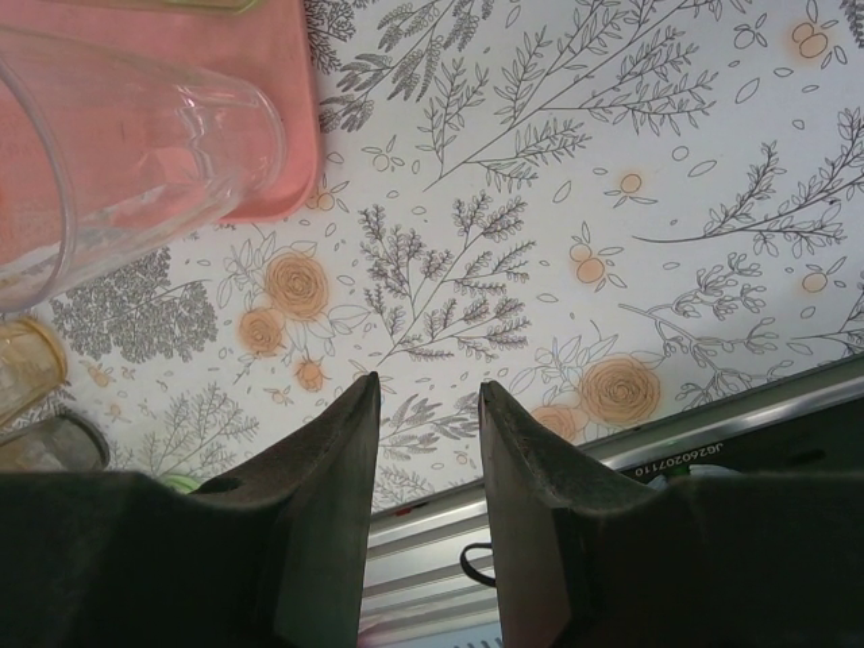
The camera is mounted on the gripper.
- Which way should I jog the tool to line it up with the salmon-pink rectangular tray at [259, 46], left or right?
- left
- how far in front of the tool tip is the salmon-pink rectangular tray at [259, 46], along the approach
Don't use digits.
- eighteen centimetres
